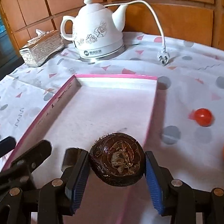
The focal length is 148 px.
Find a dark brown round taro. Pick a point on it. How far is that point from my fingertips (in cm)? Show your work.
Where the fingertips would meet: pixel (117, 155), depth ≈ 12.9 cm
Dark brown round taro: pixel (117, 158), depth ≈ 10.4 cm
Forward = object depth − fingertip depth = 10.4 − 12.9 = -2.5 cm
Right of the fingertips ≈ 0.0 cm
Down from the fingertips ≈ -0.5 cm
Straight-line distance = √(forward² + right² + down²) = √((-2.5)² + 0.0² + (-0.5)²) = 2.5 cm
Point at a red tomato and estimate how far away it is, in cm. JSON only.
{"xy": [203, 116], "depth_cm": 19.2}
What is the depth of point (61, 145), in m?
0.217
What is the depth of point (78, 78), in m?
0.318
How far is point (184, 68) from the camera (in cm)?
29.3
